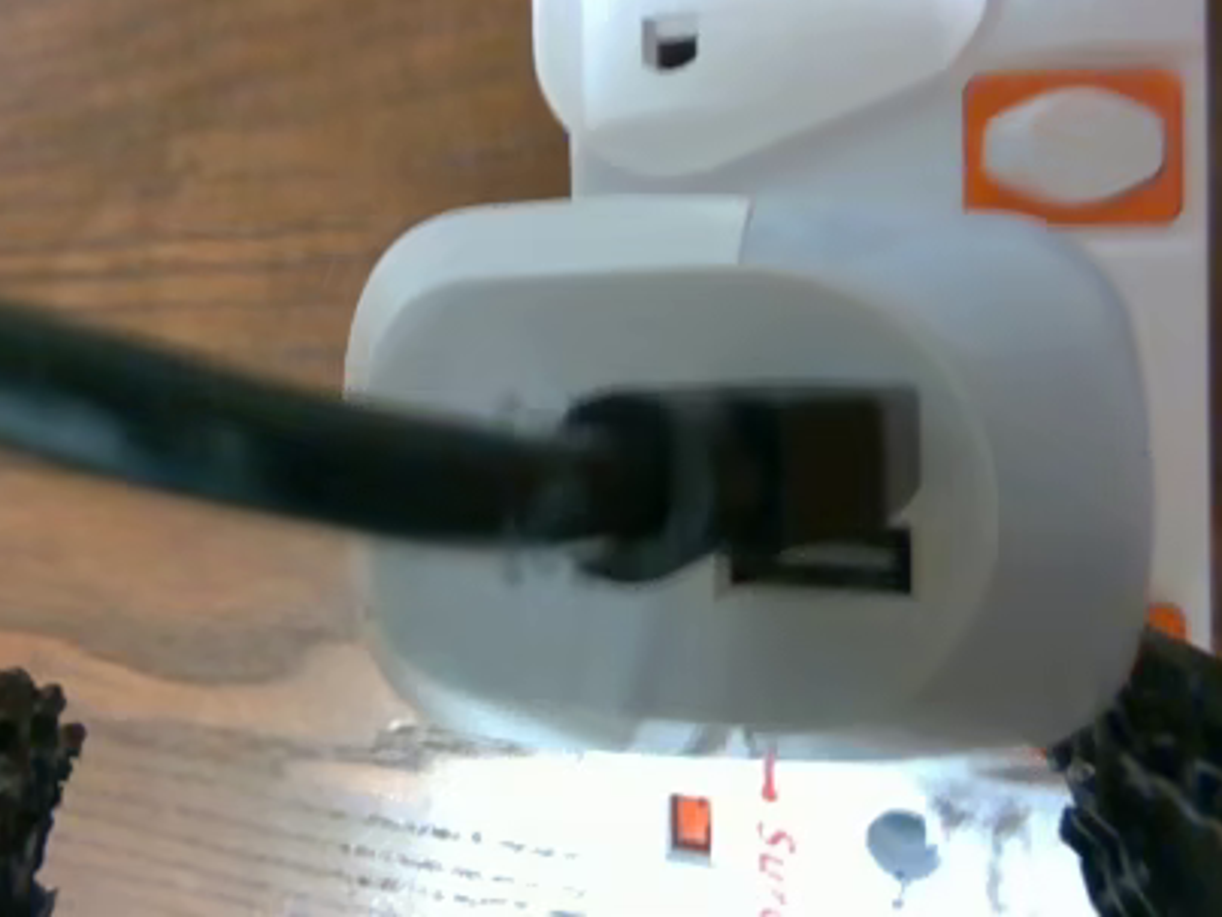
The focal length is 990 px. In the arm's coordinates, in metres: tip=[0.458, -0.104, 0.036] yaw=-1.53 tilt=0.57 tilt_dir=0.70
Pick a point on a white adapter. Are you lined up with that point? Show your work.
White adapter: pixel (757, 661)
Where the gripper would land: (503, 727)
Gap right in the image ≈ 0.026 m
Gap up in the image ≈ 0.012 m
Image right, in the arm's axes = (cos(yaw), sin(yaw)) = (cos(-1.53), sin(-1.53)) = (0.041, -0.999)
Image up, in the arm's axes = (-sin(yaw), cos(yaw)) = (0.999, 0.041)
Move = gap right × image right + gap up × image up = 0.026 × (0.041, -0.999) + 0.012 × (0.999, 0.041) = (0.013, -0.025) m
Goal = tip + move = (0.458, -0.104) + (0.013, -0.025) = (0.471, -0.129) m
Length of the move = √(0.013² + (-0.025)²) = 0.028 m
Lined up (within 0.02 m)? 0.028 ≥ 0.02, so no
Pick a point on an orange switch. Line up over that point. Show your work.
Orange switch: pixel (1075, 143)
Where the gripper would land: (503, 727)
Gap right in the image ≈ 0.052 m
Gap up in the image ≈ 0.058 m
Image right, in the arm's axes = (cos(yaw), sin(yaw)) = (cos(-1.53), sin(-1.53)) = (0.041, -0.999)
Image up, in the arm's axes = (-sin(yaw), cos(yaw)) = (0.999, 0.041)
Move = gap right × image right + gap up × image up = 0.052 × (0.041, -0.999) + 0.058 × (0.999, 0.041) = (0.060, -0.050) m
Goal = tip + move = (0.458, -0.104) + (0.060, -0.050) = (0.518, -0.154) m
Length of the move = √(0.060² + (-0.050)²) = 0.078 m
Lined up before the move (within 0.02 m)? 0.078 ≥ 0.02, so no
